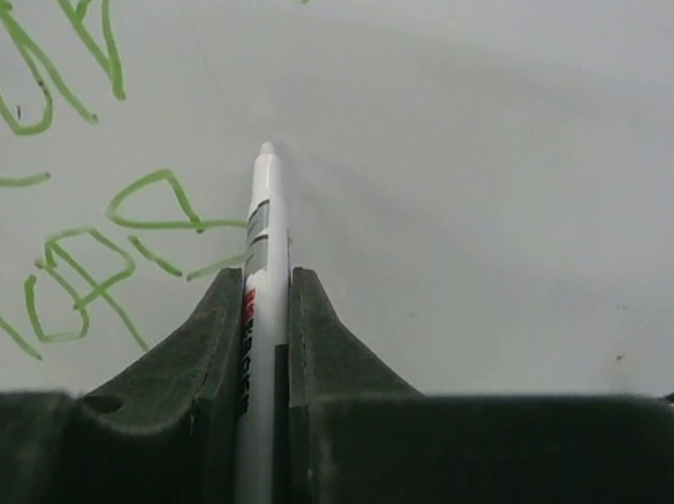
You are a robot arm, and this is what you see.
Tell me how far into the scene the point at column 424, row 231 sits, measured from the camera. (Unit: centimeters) The point at column 424, row 231 sits about 20.2 centimeters away.
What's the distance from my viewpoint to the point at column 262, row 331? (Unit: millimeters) I'd say 120 millimeters.
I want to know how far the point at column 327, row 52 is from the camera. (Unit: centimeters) Looks like 16.7 centimeters.
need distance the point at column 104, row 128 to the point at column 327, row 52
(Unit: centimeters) Somewhere around 6.5 centimeters.
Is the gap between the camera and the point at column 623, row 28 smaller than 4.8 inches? Nope
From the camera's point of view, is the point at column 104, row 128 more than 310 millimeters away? Nope
